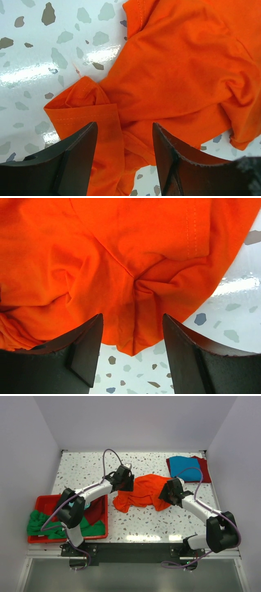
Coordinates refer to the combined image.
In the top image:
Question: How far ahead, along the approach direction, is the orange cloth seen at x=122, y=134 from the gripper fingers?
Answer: 1.3 cm

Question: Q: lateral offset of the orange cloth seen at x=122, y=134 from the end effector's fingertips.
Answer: Left by 0.4 cm

